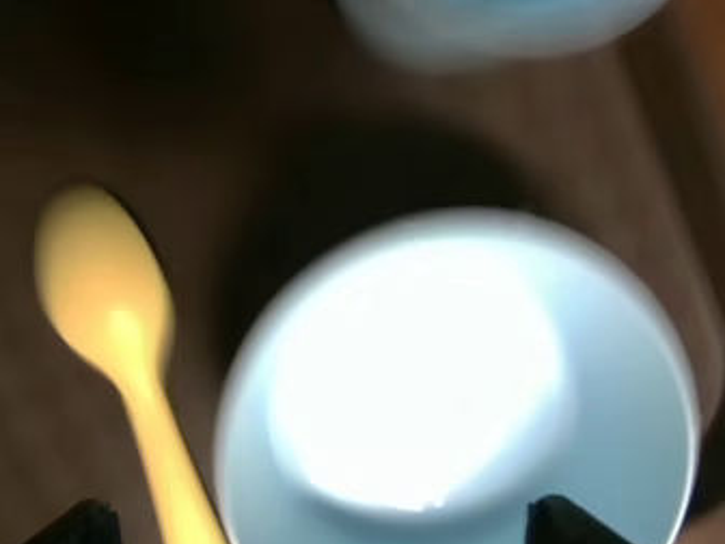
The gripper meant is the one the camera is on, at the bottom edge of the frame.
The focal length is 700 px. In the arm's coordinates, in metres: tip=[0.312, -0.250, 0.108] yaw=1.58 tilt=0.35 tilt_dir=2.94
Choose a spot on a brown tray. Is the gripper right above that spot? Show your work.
Brown tray: at (160, 76)
Going straight down, the gripper lands at: (284, 365)
Offset right in the picture ≈ -0.034 m
Offset up in the picture ≈ 0.079 m
Picture right, in the arm's axes = (cos(yaw), sin(yaw)) = (cos(1.58), sin(1.58)) = (-0.009, 1.000)
Picture up, in the arm's axes = (-sin(yaw), cos(yaw)) = (-1.000, -0.009)
Move = offset right × picture right + offset up × picture up = -0.034 × (-0.009, 1.000) + 0.079 × (-1.000, -0.009) = (-0.079, -0.035) m
Target = tip + move = (0.312, -0.250) + (-0.079, -0.035) = (0.233, -0.285) m
Distance to move = √((-0.079)² + (-0.035)²) = 0.086 m
Lined up (within 0.02 m)? 0.086 ≥ 0.02, so no
